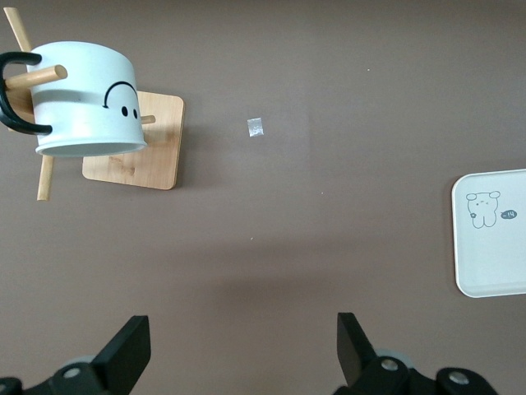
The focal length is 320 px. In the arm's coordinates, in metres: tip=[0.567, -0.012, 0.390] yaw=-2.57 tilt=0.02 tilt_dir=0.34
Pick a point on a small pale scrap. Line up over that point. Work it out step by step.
Small pale scrap: at (255, 123)
Spot straight below the gripper: (264, 217)
Error right in the picture ≈ -0.011 m
Error up in the picture ≈ 0.162 m
Picture right, in the arm's axes = (cos(yaw), sin(yaw)) = (cos(-2.57), sin(-2.57)) = (-0.841, -0.541)
Picture up, in the arm's axes = (-sin(yaw), cos(yaw)) = (0.541, -0.841)
Move = error right · picture right + error up · picture up = -0.011 · (-0.841, -0.541) + 0.162 · (0.541, -0.841) = (0.097, -0.130) m
Goal = tip + move = (0.567, -0.012) + (0.097, -0.130) = (0.664, -0.142) m
Length of the move = √(0.097² + (-0.130)²) = 0.162 m
Lined up before moving (within 0.02 m)? 0.162 ≥ 0.02, so no
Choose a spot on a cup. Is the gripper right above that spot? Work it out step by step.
Cup: at (86, 111)
Spot straight below the gripper: (264, 217)
Error right in the picture ≈ -0.140 m
Error up in the picture ≈ 0.132 m
Picture right, in the arm's axes = (cos(yaw), sin(yaw)) = (cos(-2.57), sin(-2.57)) = (-0.841, -0.541)
Picture up, in the arm's axes = (-sin(yaw), cos(yaw)) = (0.541, -0.841)
Move = error right · picture right + error up · picture up = -0.140 · (-0.841, -0.541) + 0.132 · (0.541, -0.841) = (0.189, -0.035) m
Goal = tip + move = (0.567, -0.012) + (0.189, -0.035) = (0.756, -0.047) m
Length of the move = √(0.189² + (-0.035)²) = 0.192 m
Lined up (within 0.02 m)? 0.192 ≥ 0.02, so no
